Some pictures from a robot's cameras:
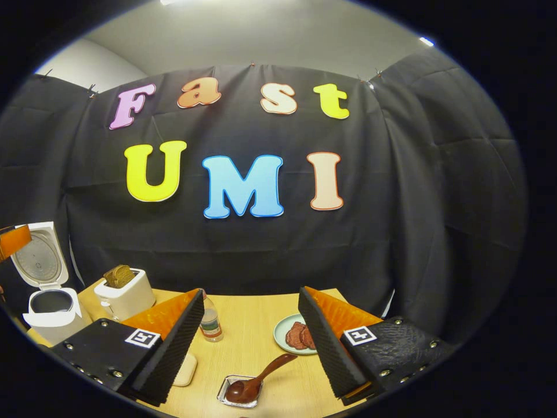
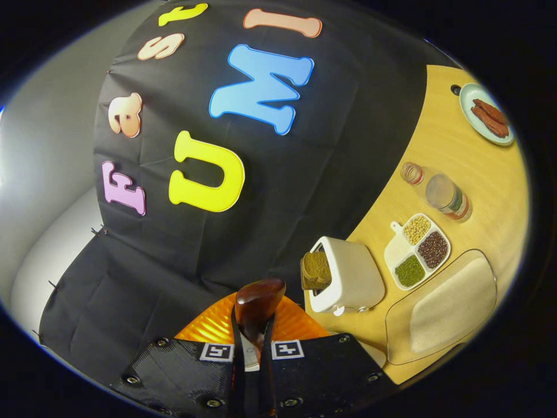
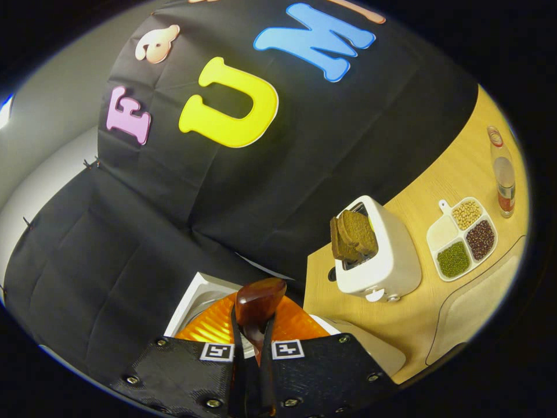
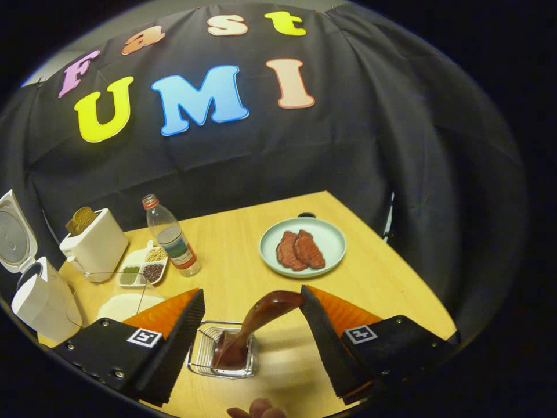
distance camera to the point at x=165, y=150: 608 millimeters
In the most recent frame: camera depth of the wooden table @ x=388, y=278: 314 millimeters
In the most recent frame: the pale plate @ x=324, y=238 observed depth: 452 millimeters
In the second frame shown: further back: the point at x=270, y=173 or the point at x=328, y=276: The point at x=270, y=173
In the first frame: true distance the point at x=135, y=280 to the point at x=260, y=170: 717 millimeters
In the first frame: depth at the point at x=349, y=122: 900 millimeters
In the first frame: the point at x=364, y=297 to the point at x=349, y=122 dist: 1083 millimeters
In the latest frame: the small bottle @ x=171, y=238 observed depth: 327 millimeters
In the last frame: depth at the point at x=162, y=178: 649 millimeters
